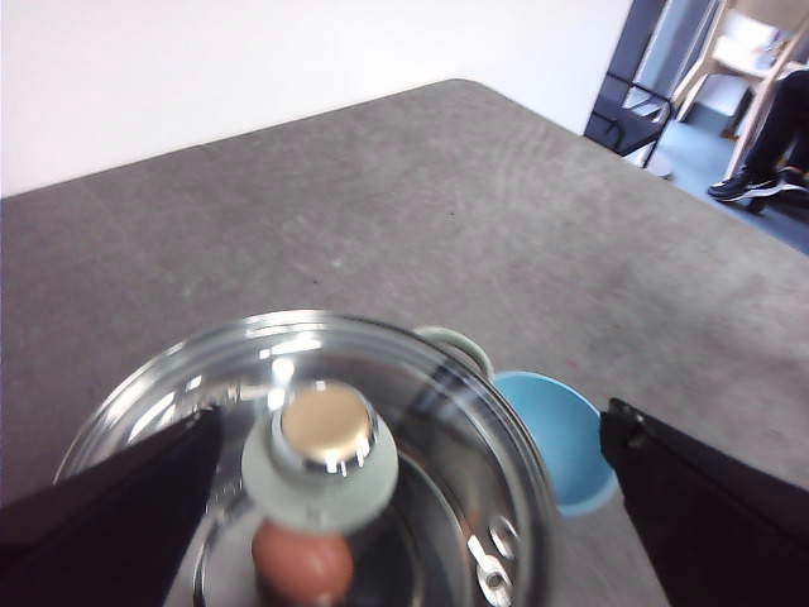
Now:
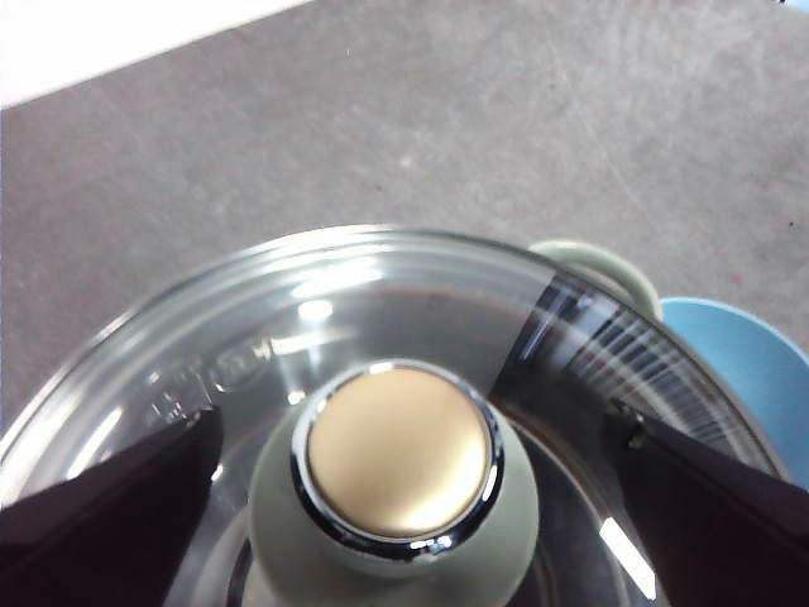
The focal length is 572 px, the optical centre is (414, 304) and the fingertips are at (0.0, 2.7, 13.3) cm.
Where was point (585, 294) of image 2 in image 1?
[445, 361]
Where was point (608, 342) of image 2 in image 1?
[455, 391]
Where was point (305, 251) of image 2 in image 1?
[268, 325]
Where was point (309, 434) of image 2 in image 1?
[281, 416]
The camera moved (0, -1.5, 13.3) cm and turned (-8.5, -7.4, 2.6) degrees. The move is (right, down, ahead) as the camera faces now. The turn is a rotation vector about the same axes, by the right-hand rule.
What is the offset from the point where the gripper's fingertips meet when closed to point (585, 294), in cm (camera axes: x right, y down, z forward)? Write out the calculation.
In image 1: (445, 361)
Lens distortion: small
Corrected for the turn = (445, 361) rotated by (8.5, 7.4, -2.6) degrees = (521, 273)
Disparity in x = 521 - 585 = -64 px
Pixels from centre = 521 - 414 = 107 px
Depth = (focal length * move right - pixels from centre * move ahead) / disparity = (572 * 0 - 107 * 13.3) / (-64) = (0 - 1423.1) / (-64) = -1423.1 / (-64) = 22.2 cm
Right of the camera = (x - centre x) * depth / focal length = (585 - 414) * 22.2 / 572 = 6.6 cm
Down from the camera = (y - centre y) * depth / focal length = (294 - 304) * 22.2 / 572 = -0.4 cm
Offset = (right, down, depth) - fingertips = (6.6, -0.4, 22.2) - (0.0, 2.7, 13.3) = (6.6, -3.1, 8.9) cm
Between the fingers? no
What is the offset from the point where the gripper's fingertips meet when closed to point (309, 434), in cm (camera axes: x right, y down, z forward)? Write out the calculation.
In image 1: (281, 416)
Lens distortion: small
Corrected for the turn = (281, 416) rotated by (8.5, 7.4, -2.6) degrees = (362, 332)
Disparity in y = 332 - 434 = -102 px
Pixels from centre = 332 - 304 = 28 px
Depth = (focal length * move down - pixels from centre * move ahead) / disparity = (572 * (-1.5) - 28 * 13.3) / (-102) = (-858 - 372.4) / (-102) = -1230.4 / (-102) = 12.1 cm
Right of the camera = (x - centre x) * depth / focal length = (309 - 414) * 12.1 / 572 = -2.2 cm
Down from the camera = (y - centre y) * depth / focal length = (434 - 304) * 12.1 / 572 = 2.8 cm
Offset = (right, down, depth) - fingertips = (-2.2, 2.8, 12.1) - (0.0, 2.7, 13.3) = (-2.2, 0.1, -1.2) cm
Between the fingers? maybe
